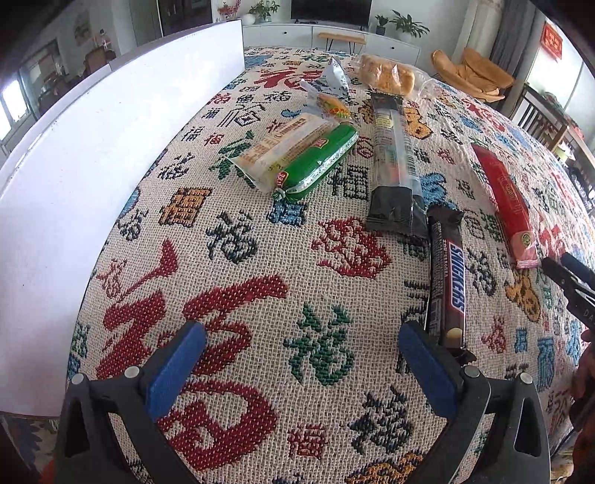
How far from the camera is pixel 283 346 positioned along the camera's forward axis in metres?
0.108

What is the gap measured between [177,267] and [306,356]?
3.56 inches

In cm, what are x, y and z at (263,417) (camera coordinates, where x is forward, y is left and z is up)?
(9.1, 1.8, -7.9)

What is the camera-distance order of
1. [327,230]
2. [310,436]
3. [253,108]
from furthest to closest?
1. [253,108]
2. [327,230]
3. [310,436]

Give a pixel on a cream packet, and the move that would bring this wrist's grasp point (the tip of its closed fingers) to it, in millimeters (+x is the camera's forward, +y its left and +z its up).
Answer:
(283, 145), offset (22, 12, 115)

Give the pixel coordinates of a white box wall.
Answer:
(93, 168)

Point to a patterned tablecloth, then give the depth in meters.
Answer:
(260, 283), 0.122 meters

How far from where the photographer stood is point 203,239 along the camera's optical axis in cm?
13.4

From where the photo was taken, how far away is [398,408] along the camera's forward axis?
93 millimetres

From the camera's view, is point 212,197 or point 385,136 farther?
point 385,136

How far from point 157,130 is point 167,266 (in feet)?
0.440

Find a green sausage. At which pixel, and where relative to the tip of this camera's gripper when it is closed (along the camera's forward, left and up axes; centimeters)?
(320, 160), offset (1.1, -1.3, 9.8)

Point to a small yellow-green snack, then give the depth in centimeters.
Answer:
(333,106), 18.0 centimeters

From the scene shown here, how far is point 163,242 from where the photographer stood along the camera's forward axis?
0.132 metres

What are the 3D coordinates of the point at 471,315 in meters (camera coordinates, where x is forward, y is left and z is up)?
(0.115, -0.111, -0.038)

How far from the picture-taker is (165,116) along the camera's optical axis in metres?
0.159

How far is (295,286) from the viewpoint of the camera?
12.3 centimetres

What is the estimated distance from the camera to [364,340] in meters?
0.111

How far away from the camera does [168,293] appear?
0.117m

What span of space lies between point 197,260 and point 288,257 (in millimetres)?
55

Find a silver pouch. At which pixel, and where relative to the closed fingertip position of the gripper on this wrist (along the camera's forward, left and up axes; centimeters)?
(337, 76), offset (8.2, -4.4, 25.2)

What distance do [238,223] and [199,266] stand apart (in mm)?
37

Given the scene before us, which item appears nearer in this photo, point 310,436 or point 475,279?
point 310,436
